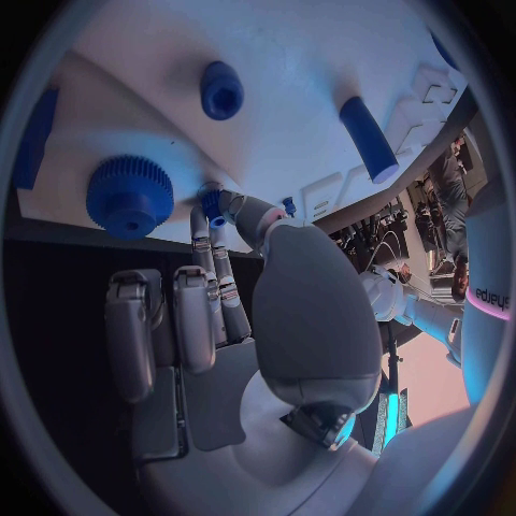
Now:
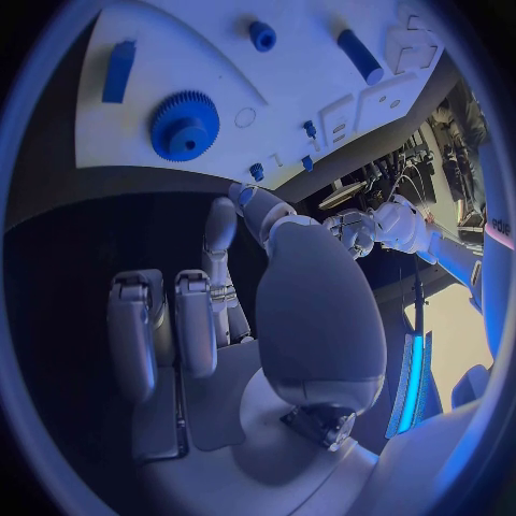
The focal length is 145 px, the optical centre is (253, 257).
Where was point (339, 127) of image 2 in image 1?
[321, 204]
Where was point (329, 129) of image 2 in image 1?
[310, 206]
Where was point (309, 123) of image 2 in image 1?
[288, 199]
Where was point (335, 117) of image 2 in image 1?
[319, 196]
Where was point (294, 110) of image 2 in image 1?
[271, 186]
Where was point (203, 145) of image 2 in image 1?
[150, 226]
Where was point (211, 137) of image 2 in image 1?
[160, 216]
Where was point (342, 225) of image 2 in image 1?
hidden
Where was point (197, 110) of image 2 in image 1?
[139, 184]
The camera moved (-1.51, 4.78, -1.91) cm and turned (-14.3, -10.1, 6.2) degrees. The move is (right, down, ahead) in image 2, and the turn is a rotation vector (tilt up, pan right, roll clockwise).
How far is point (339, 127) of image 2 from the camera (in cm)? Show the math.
Match in image 1: (321, 204)
Lens distortion: too large to triangulate
Depth ≈ 17.8 cm
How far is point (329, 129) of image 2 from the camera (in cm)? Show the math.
Match in image 1: (310, 206)
Lens distortion: too large to triangulate
Depth ≈ 17.8 cm
